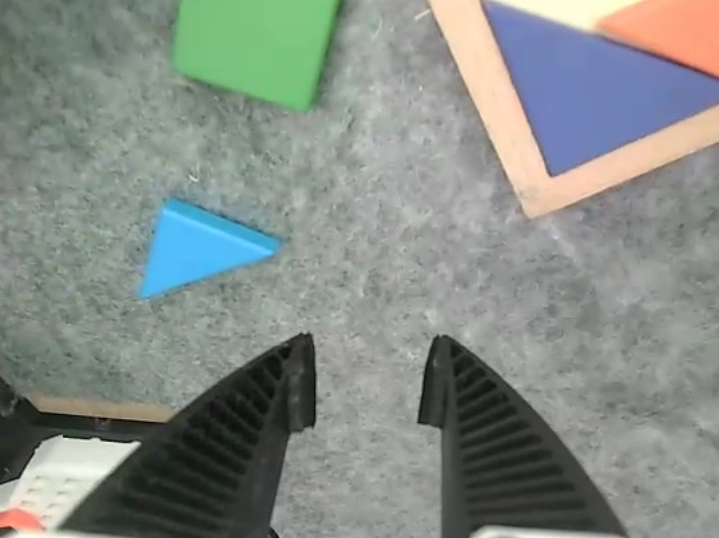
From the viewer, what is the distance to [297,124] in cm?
16.7

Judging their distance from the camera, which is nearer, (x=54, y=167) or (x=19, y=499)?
(x=54, y=167)

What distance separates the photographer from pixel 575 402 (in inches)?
8.57

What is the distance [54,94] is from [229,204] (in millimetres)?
56

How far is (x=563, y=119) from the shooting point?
0.512ft

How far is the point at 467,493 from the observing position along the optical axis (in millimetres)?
89

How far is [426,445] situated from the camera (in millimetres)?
230

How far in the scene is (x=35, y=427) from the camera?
0.723 feet

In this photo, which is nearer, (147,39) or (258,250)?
(147,39)

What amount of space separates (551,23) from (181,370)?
16.0 cm

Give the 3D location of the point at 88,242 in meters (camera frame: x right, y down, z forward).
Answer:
(-0.084, -0.008, 0.188)

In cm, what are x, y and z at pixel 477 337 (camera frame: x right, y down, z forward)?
(3.9, 2.3, 20.4)

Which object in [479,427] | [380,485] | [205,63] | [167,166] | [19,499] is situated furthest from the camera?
[380,485]

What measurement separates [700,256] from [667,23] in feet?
0.243

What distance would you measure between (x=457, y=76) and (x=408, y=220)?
1.74 inches

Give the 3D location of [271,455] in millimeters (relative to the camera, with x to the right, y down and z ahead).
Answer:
(-15, 32, 105)

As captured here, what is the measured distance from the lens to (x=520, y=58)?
0.489 ft

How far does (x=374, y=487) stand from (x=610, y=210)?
0.140m

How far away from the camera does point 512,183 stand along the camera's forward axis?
0.166 meters

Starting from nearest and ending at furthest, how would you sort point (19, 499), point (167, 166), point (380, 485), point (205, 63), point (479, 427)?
1. point (479, 427)
2. point (205, 63)
3. point (167, 166)
4. point (19, 499)
5. point (380, 485)

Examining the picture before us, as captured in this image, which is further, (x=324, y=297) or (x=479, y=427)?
(x=324, y=297)

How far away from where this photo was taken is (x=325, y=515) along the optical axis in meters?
0.254

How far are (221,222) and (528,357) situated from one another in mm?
111
